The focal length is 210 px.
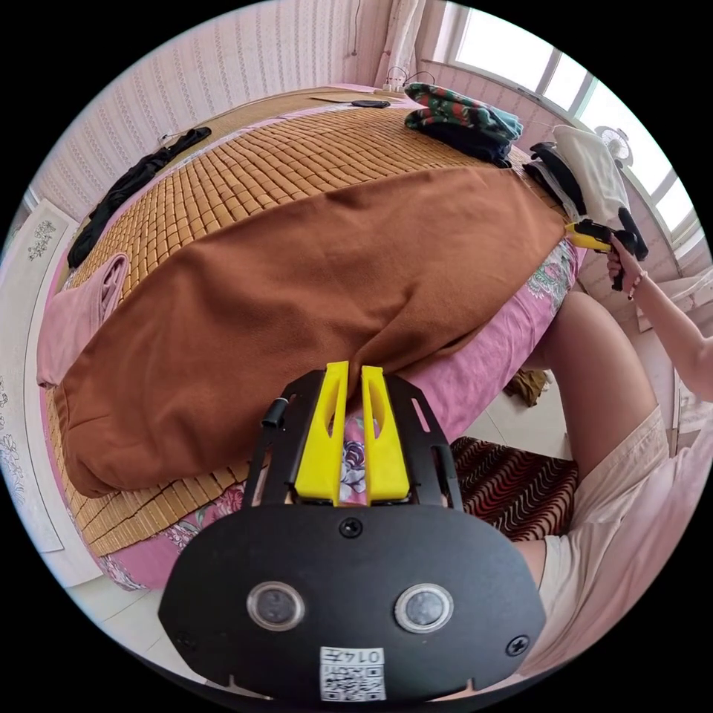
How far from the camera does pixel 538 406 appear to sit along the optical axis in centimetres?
74.6

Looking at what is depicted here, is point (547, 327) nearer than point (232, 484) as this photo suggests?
No

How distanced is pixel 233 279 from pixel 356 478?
0.244m

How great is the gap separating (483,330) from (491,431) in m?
0.698

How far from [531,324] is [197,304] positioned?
43.7cm

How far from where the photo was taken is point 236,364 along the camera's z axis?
0.185 m

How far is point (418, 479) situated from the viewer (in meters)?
0.063

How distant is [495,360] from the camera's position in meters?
0.222

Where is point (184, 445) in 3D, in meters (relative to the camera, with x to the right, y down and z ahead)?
(-0.172, 0.080, 0.152)

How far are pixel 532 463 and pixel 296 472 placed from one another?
469 millimetres

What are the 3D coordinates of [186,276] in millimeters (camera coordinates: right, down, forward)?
(-214, -107, 191)

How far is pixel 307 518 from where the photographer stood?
47mm

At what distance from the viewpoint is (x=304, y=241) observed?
8.57 inches

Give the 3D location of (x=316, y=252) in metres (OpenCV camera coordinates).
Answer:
(-0.049, -0.125, 0.214)

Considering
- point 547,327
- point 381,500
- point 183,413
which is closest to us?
point 381,500

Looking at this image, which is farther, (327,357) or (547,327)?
(547,327)

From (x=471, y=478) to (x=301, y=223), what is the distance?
1.992 ft

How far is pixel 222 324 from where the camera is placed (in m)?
0.190

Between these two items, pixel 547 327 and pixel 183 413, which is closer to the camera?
pixel 183 413

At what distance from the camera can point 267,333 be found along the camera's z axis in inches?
7.50

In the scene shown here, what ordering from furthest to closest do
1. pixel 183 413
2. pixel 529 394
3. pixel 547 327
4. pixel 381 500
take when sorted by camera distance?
pixel 529 394 → pixel 547 327 → pixel 183 413 → pixel 381 500

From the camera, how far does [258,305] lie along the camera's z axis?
189mm

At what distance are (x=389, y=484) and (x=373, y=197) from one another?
329 millimetres
